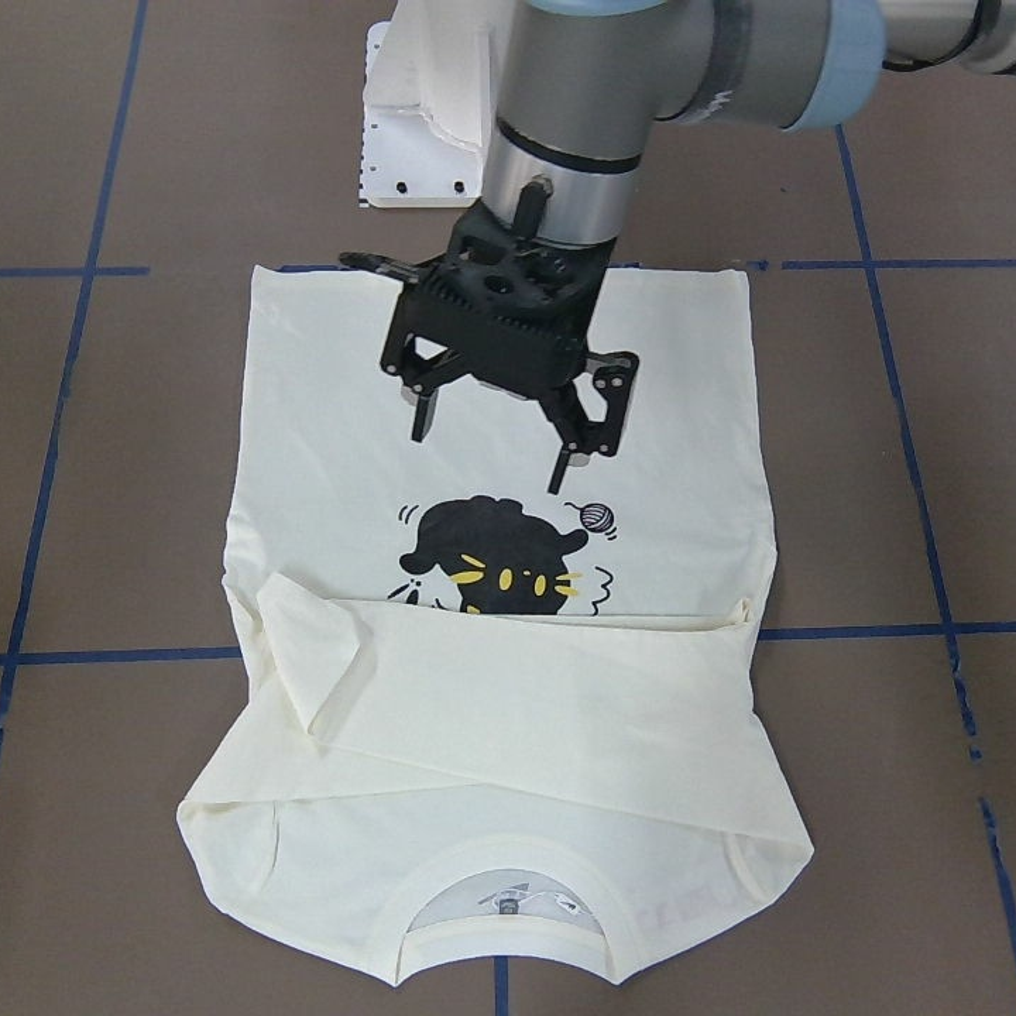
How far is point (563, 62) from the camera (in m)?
0.43
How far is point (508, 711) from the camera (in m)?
0.81
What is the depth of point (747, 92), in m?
0.46
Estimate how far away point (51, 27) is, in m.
1.12
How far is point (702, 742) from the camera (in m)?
0.79
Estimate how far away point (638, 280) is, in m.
1.00
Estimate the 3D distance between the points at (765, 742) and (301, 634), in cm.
38.8
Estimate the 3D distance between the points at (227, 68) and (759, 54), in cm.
85.4
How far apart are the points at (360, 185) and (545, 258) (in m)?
0.64
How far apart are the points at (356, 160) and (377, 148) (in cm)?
2.6
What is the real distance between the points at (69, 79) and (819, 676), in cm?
101.9
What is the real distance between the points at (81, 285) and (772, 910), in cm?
86.1
